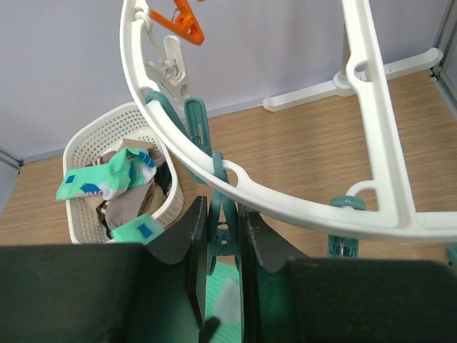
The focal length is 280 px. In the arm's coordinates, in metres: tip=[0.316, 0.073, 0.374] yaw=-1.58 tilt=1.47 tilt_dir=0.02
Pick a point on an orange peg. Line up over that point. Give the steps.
Orange peg: pixel (184, 25)
Going straight down, the gripper lands at: (224, 205)
Error right in the image ≈ -0.026 m
Error up in the image ≈ 0.150 m
Image right, in the arm's axes = (cos(yaw), sin(yaw)) = (cos(-1.58), sin(-1.58)) = (-0.009, -1.000)
Image up, in the arm's axes = (-sin(yaw), cos(yaw)) = (1.000, -0.009)
Move = error right × image right + error up × image up = -0.026 × (-0.009, -1.000) + 0.150 × (1.000, -0.009) = (0.150, 0.025) m
New position = tip + move = (0.316, 0.073) + (0.150, 0.025) = (0.466, 0.098) m
Distance to move = √(0.150² + 0.025²) = 0.152 m
Lined up before moving (within 0.02 m)? 0.152 ≥ 0.02, so no
